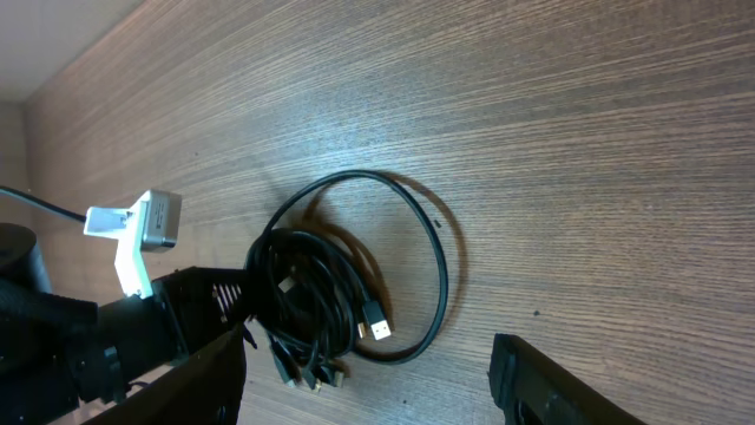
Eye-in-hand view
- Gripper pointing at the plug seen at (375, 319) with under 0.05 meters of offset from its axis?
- no
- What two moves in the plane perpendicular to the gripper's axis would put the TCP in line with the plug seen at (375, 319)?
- 0.001 meters to the right and 0.122 meters down
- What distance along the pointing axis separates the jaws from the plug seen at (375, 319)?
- 0.156 meters
